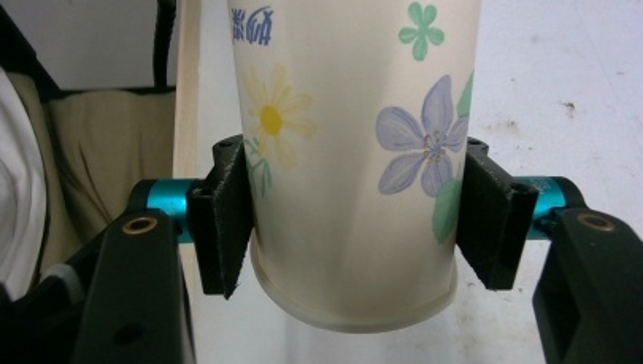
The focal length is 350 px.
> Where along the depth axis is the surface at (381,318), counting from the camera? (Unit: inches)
around 3.5 inches
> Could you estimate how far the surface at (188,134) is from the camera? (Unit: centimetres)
around 21.6 centimetres
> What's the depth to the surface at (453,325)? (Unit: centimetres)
around 18.9 centimetres
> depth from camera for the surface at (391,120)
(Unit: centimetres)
around 7.5 centimetres
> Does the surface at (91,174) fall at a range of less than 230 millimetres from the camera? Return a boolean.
false
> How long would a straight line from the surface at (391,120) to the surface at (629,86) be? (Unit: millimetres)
around 288 millimetres
